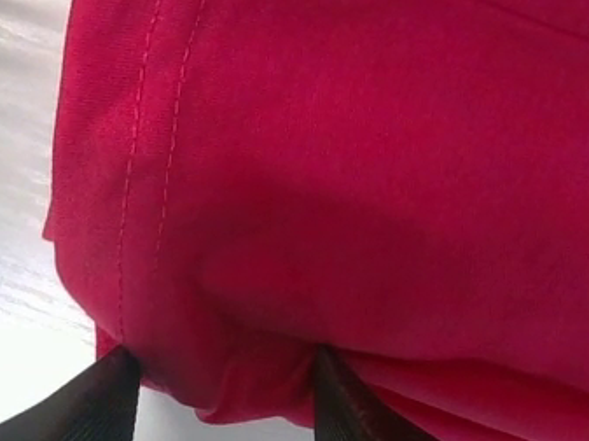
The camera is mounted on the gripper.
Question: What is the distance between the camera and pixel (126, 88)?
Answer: approx. 13.4 cm

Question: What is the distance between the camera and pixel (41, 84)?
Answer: approx. 13.9 cm

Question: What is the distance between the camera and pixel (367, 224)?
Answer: approx. 13.6 cm

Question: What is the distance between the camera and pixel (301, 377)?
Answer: approx. 15.1 cm

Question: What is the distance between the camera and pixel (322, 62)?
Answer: approx. 13.2 cm

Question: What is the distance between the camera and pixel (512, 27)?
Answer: approx. 12.9 cm

